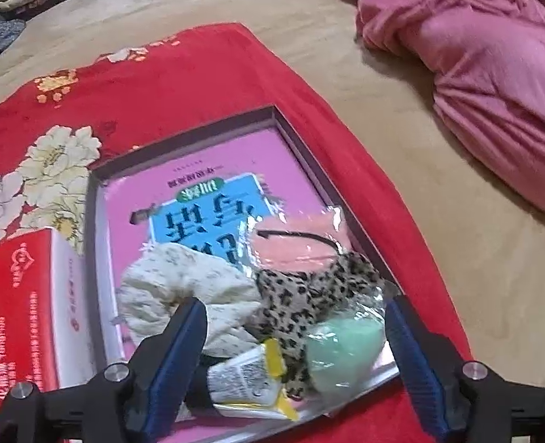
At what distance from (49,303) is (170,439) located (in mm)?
126

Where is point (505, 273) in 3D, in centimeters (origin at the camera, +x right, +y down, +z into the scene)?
(20.6, 4.9, 25.9)

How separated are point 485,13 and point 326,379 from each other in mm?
436

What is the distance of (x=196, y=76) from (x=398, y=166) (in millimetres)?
341

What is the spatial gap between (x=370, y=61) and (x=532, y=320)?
0.454 meters

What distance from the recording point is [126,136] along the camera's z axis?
1.417ft

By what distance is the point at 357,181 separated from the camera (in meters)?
0.324

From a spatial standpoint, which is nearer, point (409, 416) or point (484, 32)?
point (409, 416)

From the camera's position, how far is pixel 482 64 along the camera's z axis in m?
0.300

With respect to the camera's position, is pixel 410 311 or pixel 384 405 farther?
pixel 384 405

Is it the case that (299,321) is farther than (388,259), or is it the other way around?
(388,259)

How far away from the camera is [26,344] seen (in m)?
0.175

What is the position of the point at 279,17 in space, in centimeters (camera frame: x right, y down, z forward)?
(0.8, -44.4, 66.6)

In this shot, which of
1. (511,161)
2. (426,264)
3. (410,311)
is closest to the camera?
(410,311)

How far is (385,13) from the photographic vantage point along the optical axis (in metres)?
0.426

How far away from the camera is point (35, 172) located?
414 mm

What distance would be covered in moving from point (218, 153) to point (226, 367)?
0.800 ft

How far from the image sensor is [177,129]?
0.428m

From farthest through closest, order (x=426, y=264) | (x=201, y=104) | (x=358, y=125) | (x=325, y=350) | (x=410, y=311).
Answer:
1. (x=201, y=104)
2. (x=358, y=125)
3. (x=426, y=264)
4. (x=325, y=350)
5. (x=410, y=311)

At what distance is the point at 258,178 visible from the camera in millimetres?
349

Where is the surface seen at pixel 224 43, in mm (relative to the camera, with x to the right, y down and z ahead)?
(-90, -314, 557)

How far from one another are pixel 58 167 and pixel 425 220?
1.505ft

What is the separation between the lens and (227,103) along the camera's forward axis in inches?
17.60
